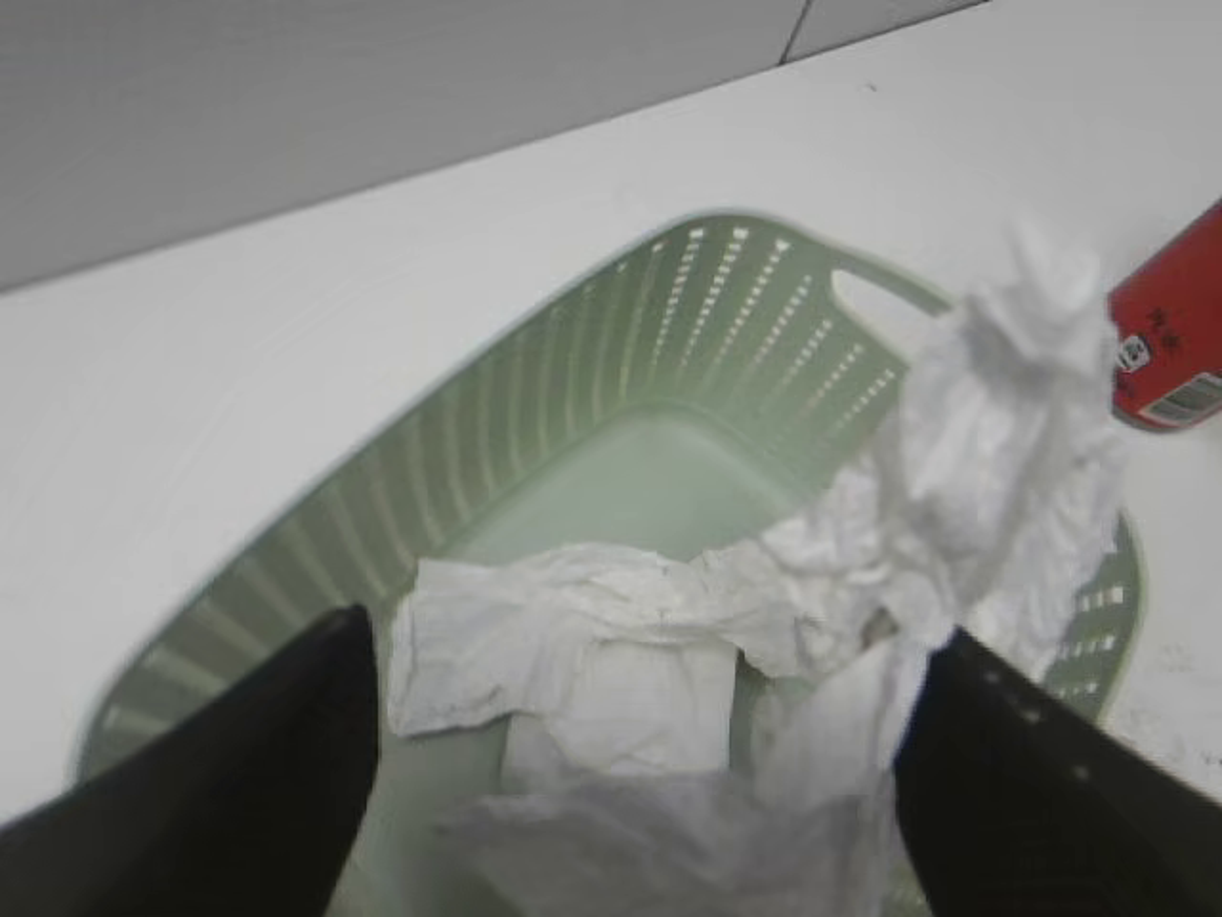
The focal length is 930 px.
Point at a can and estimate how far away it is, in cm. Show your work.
Location: (1169, 304)
Edges: (1165, 247), (1165, 428)
Span in pixels = 428 − 247 = 181 px
Actual span ≈ 6.4 cm
Distance from the camera = focal length × actual span ÷ span in pixels = 930 × 6.4 ÷ 181 = 32.9 cm
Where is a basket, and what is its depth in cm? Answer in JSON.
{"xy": [684, 396], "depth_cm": 28.9}
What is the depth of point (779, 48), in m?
0.370
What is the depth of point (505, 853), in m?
0.232
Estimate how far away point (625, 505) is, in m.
0.287
